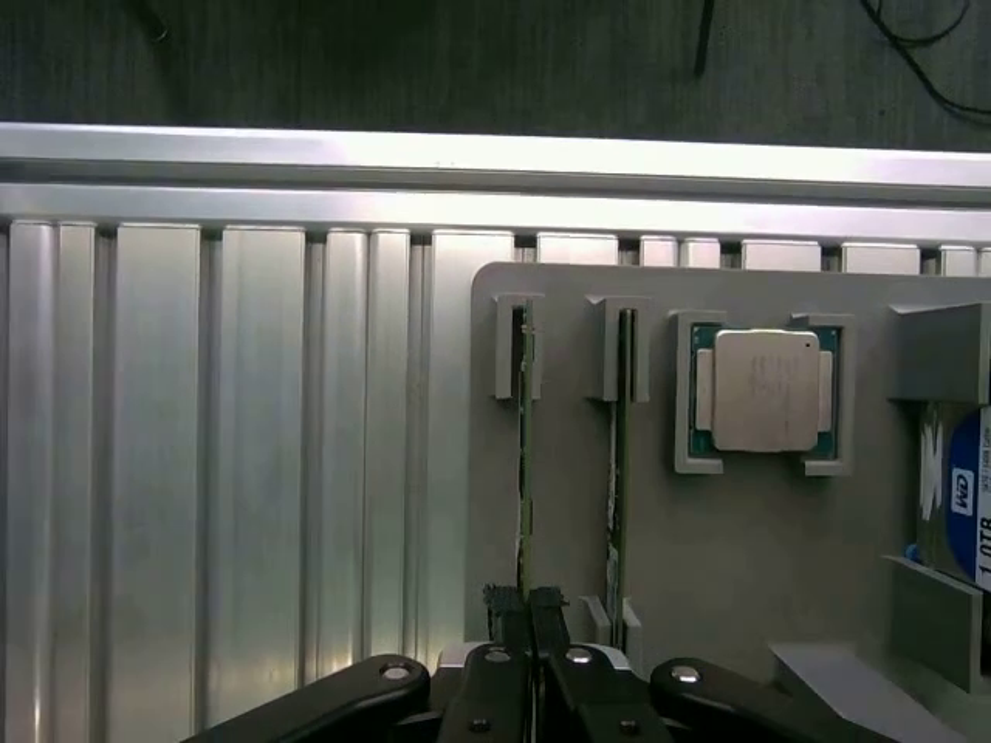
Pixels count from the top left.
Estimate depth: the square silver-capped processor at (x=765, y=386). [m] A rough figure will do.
0.21 m
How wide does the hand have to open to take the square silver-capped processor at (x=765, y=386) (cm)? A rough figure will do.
4 cm
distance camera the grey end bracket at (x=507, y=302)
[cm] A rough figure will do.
20 cm
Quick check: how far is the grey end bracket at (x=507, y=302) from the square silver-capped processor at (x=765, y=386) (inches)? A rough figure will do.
4 in
